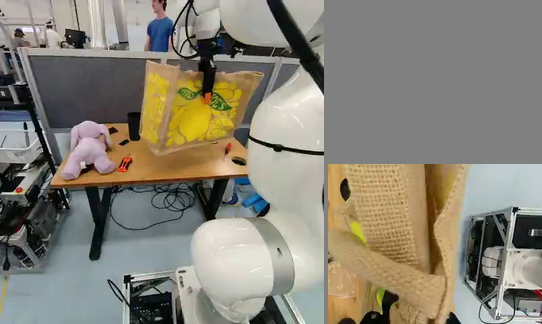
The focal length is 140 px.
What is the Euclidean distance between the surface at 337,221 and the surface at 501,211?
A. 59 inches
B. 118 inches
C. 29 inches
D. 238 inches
C. 29 inches
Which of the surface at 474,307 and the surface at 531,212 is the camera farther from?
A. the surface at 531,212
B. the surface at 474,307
B. the surface at 474,307
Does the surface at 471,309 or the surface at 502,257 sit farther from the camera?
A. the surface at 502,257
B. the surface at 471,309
B. the surface at 471,309
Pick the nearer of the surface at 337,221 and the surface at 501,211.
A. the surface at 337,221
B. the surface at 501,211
A. the surface at 337,221
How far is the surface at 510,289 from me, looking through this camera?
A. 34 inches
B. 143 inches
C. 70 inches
A. 34 inches
